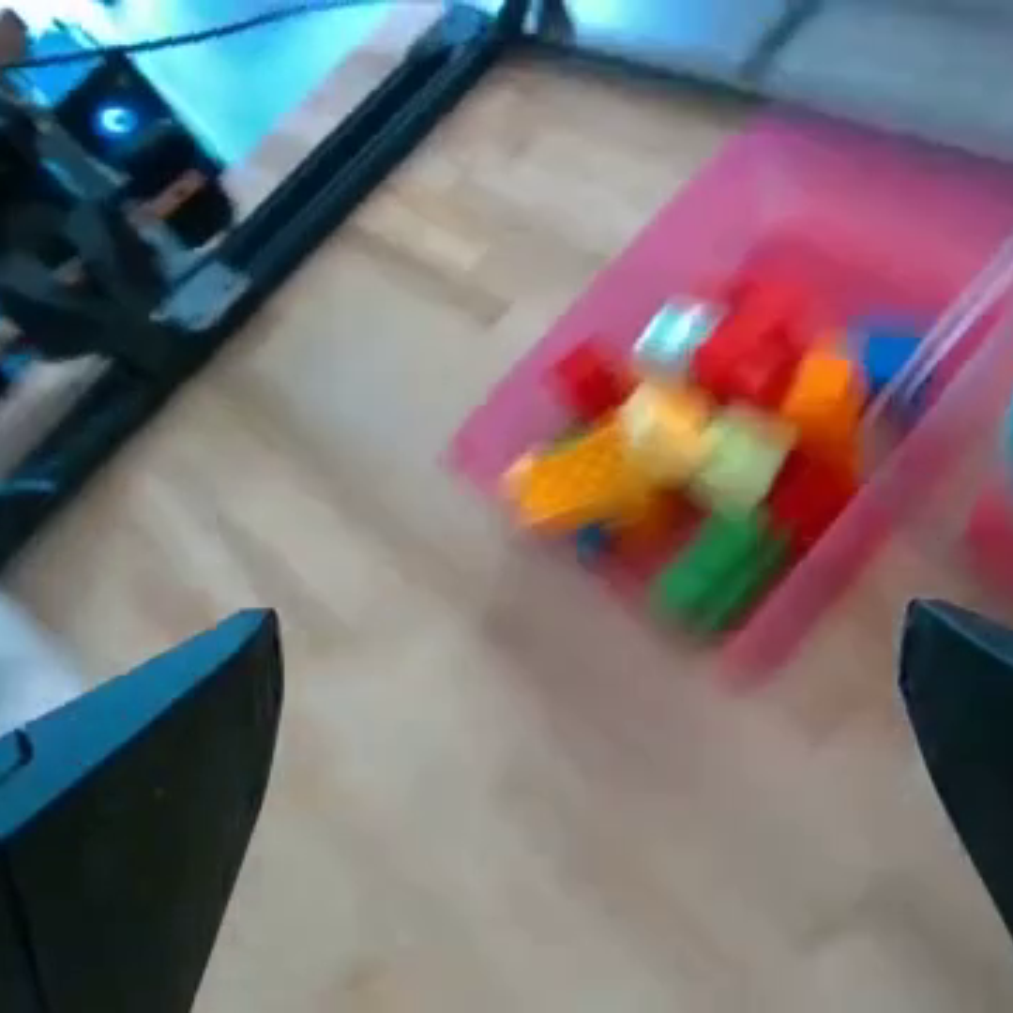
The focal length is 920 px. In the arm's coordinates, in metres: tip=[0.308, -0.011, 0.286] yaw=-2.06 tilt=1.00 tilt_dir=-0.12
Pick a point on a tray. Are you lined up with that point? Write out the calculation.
Tray: at (955, 395)
Spot straight below the gripper: (960, 921)
Gap right in the picture ≈ 0.047 m
Gap up in the picture ≈ 0.188 m
Picture right, in the arm's axes = (cos(yaw), sin(yaw)) = (cos(-2.06), sin(-2.06)) = (-0.470, -0.883)
Picture up, in the arm's axes = (-sin(yaw), cos(yaw)) = (0.883, -0.470)
Move = gap right · picture right + gap up · picture up = 0.047 · (-0.470, -0.883) + 0.188 · (0.883, -0.470) = (0.144, -0.130) m
Goal = tip + move = (0.308, -0.011) + (0.144, -0.130) = (0.452, -0.141) m
Distance to move = √(0.144² + (-0.130)²) = 0.194 m
Lined up (within 0.02 m)? 0.194 ≥ 0.02, so no
